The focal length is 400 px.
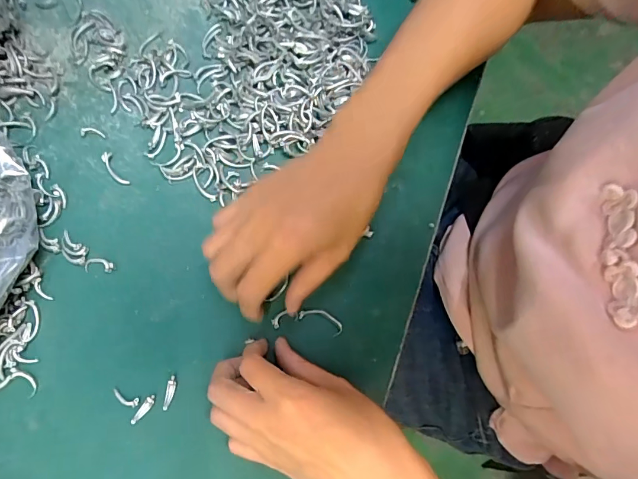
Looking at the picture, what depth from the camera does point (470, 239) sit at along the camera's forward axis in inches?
15.72

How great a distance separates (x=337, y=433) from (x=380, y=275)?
0.415 feet

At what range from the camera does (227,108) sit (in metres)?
0.332

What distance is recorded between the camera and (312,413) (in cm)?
21.6

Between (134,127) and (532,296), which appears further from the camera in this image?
(134,127)

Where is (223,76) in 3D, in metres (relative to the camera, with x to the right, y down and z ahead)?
(-0.081, -0.135, 0.343)

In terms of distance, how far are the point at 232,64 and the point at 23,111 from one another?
17.5cm

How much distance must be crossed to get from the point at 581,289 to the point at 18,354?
0.356 m

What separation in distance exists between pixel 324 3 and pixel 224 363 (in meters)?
0.310

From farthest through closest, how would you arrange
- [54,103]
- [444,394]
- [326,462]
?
1. [444,394]
2. [54,103]
3. [326,462]

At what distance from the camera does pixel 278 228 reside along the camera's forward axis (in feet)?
0.731

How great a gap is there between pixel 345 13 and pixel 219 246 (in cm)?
24.4

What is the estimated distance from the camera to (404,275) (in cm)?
31.2

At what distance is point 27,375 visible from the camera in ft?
0.836

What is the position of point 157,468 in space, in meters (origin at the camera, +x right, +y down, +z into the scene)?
(-0.108, 0.154, 0.248)

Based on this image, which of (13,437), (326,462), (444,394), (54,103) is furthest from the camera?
(444,394)

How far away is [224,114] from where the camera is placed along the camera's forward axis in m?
0.332

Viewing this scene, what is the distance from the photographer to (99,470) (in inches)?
9.51

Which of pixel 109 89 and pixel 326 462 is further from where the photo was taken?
pixel 109 89

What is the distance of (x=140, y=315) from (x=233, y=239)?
10.1 centimetres

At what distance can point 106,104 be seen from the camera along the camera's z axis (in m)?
0.325

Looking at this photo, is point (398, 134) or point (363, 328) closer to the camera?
point (398, 134)

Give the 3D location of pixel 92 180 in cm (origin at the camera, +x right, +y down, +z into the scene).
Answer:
(-18.0, -4.6, 30.5)
